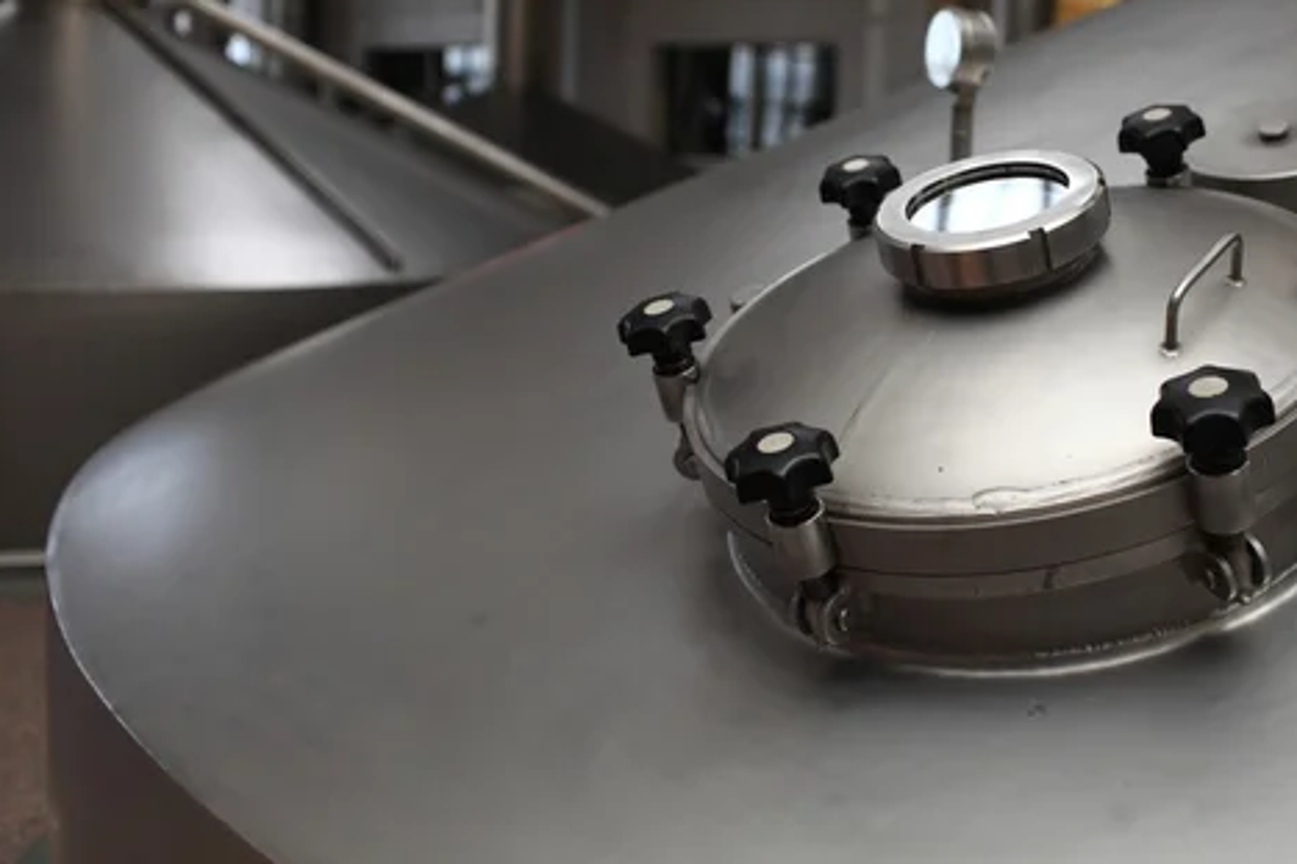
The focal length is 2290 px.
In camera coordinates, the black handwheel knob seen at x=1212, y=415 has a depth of 1.41 meters.
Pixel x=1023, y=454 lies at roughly 1.49 meters from the camera.
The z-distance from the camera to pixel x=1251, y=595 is 1.48 meters.
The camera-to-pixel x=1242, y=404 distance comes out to 1.42 meters.
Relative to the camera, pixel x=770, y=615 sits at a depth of 1.56 meters.
